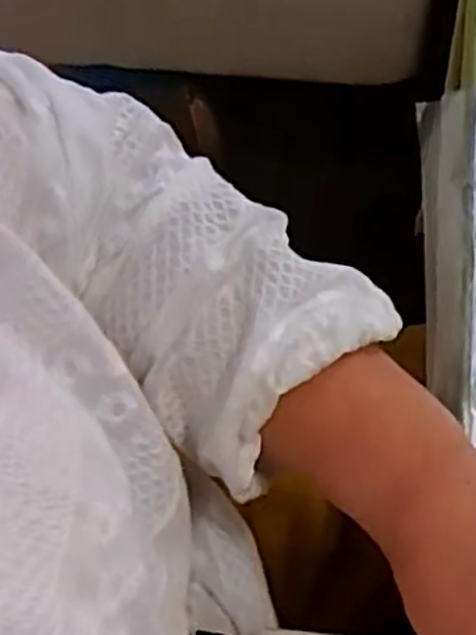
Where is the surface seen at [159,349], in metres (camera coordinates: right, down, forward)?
(-0.033, 0.013, 0.366)

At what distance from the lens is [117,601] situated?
29.8cm

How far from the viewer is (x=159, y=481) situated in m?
0.37

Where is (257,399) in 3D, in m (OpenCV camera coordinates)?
(0.009, 0.034, 0.358)

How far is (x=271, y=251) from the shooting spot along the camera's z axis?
1.191ft

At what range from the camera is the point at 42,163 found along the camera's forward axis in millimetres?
332

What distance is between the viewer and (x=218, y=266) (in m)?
0.36

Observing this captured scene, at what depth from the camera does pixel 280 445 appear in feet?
1.20

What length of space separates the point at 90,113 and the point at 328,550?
283mm

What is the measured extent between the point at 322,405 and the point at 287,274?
0.06m

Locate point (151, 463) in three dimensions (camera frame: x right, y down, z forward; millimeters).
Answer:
(-36, 62, 370)

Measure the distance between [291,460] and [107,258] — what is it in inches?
4.67

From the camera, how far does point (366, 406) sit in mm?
356

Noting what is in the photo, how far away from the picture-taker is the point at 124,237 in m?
0.37

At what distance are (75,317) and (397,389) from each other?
5.54 inches

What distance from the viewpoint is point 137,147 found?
1.244ft
